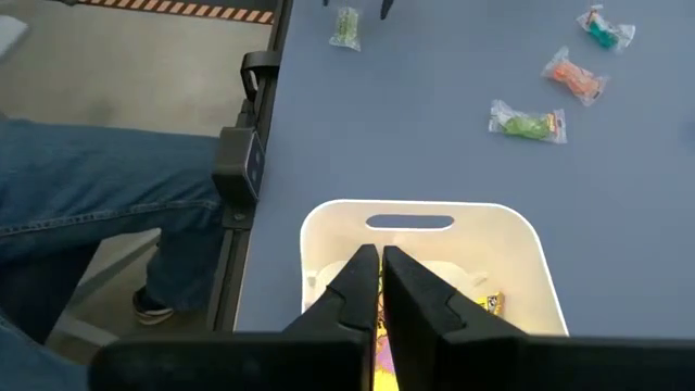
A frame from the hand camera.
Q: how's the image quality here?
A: it's evenly lit but a bit soft and low-res, so the fine print is hard to read.
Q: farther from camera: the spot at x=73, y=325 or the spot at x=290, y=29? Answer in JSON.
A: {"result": "spot at x=73, y=325"}
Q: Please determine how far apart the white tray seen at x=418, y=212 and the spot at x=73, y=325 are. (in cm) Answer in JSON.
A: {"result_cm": 103.4}
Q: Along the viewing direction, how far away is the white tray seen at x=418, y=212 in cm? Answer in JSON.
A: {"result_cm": 21.4}
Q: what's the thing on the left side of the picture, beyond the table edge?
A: a person's leg in blue jeans
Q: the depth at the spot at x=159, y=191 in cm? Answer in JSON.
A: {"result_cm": 55.5}
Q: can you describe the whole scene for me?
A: a black gripper is reaching over a whitish plastic bin on a blue-grey table, with some colorful packages inside the bin. a few small wrapped items in clear plastic are scattered across the table. someone in jeans is beside the table on the left, and there's a striped strip on the floor behind.
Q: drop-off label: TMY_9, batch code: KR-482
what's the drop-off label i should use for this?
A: the drop-off label is TMY_9.
